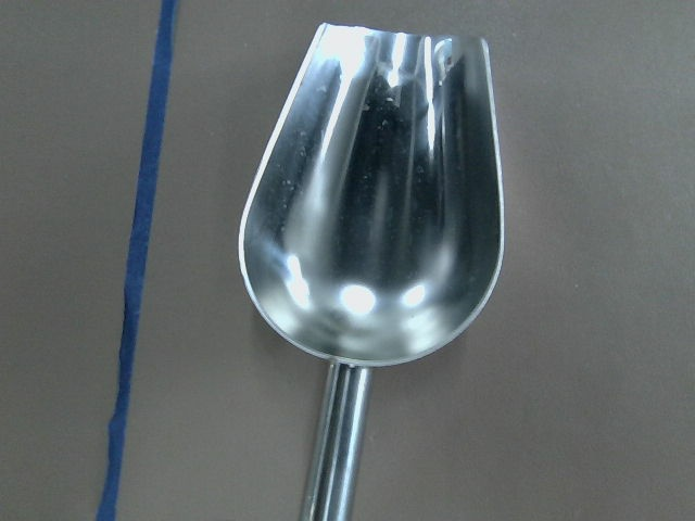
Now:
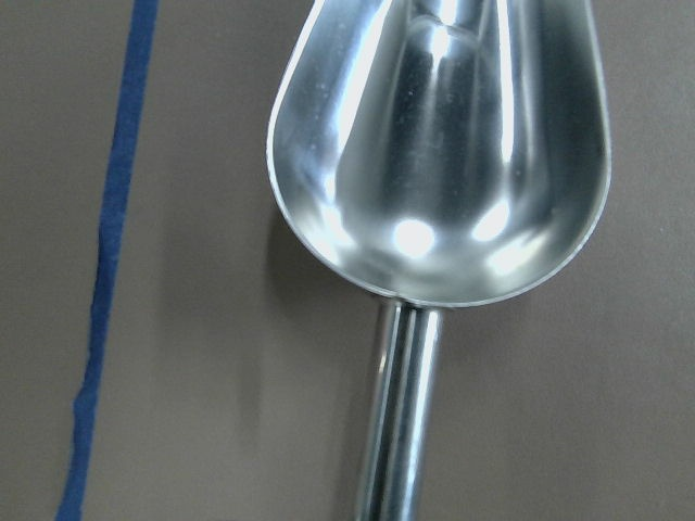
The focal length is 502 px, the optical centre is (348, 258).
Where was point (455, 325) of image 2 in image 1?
[405, 365]
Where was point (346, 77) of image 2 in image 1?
[307, 174]
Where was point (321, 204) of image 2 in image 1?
[286, 277]
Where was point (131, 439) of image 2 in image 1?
[153, 454]
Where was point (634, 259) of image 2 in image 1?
[553, 311]
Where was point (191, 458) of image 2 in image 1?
[198, 470]
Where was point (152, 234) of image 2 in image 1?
[165, 294]
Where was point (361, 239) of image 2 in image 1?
[318, 301]
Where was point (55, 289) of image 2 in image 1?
[93, 337]
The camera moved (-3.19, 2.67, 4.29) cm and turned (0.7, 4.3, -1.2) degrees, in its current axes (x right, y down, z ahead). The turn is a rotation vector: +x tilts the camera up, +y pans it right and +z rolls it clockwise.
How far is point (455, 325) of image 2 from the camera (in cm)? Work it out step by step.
In image 1: (405, 365)
Lens distortion: small
Without the rotation = (405, 365) rotated by (-0.7, -4.3, 1.2) degrees = (365, 372)
Parallax in x = 365 - 455 = -90 px
Pixels from centre = 365 - 348 = 17 px
Depth = (focal length × move right - pixels from centre × move ahead) / parallax = (502 × (-3.19) - 17 × 4.29) / (-90) = (-1601.38 - 72.93) / (-90) = -1674.31 / (-90) = 18.6 cm
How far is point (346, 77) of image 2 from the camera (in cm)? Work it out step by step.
In image 1: (307, 174)
Lens distortion: small
Without the rotation = (307, 174) rotated by (-0.7, -4.3, 1.2) degrees = (271, 178)
Parallax in y = 178 - 77 = 101 px
Pixels from centre = 178 - 258 = -80 px
Depth = (focal length × move down - pixels from centre × move ahead) / parallax = (502 × 2.67 - (-80) × 4.29) / 101 = (1340.34 - (-343.2)) / 101 = 1683.54 / 101 = 16.7 cm
